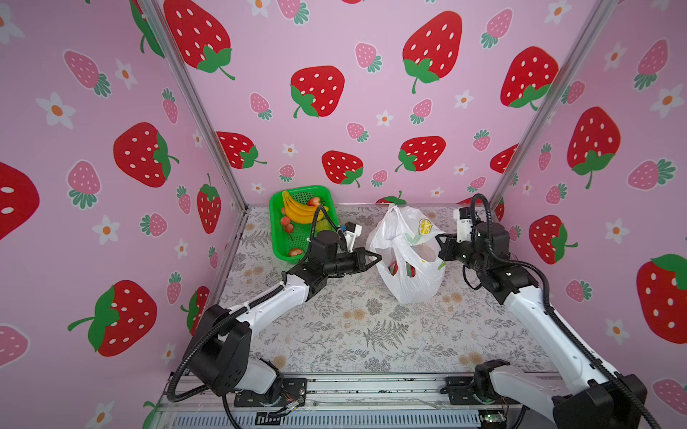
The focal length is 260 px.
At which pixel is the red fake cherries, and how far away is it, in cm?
(285, 221), 113.3 cm
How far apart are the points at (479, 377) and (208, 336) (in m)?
0.643
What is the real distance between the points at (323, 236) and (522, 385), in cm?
54.4
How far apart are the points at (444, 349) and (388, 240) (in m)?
0.398
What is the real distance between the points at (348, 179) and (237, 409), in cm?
91.0
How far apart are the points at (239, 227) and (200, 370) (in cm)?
86.4
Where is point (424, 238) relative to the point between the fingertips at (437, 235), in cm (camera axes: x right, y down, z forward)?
-3.5, 0.8, 0.9
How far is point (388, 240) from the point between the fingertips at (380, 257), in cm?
6.2
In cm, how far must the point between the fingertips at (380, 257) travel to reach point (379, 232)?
7.7
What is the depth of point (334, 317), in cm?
90.3
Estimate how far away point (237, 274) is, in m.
1.011
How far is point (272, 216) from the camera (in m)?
1.082
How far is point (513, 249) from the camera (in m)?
1.136
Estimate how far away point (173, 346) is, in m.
0.794
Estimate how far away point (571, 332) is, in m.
0.454
